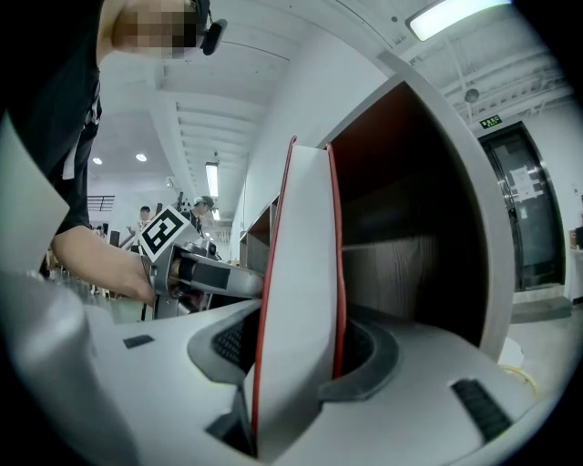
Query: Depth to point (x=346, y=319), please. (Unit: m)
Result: Point (x=346, y=319) sits 0.068 m from the camera.
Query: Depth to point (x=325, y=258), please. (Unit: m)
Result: Point (x=325, y=258) sits 0.080 m from the camera.
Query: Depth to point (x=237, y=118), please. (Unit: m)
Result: Point (x=237, y=118) sits 1.408 m from the camera.
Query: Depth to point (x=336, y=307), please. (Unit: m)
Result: Point (x=336, y=307) sits 0.069 m from the camera.
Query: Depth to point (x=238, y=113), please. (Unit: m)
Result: Point (x=238, y=113) sits 1.324 m from the camera.
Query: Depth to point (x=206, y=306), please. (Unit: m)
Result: Point (x=206, y=306) sits 0.157 m from the camera.
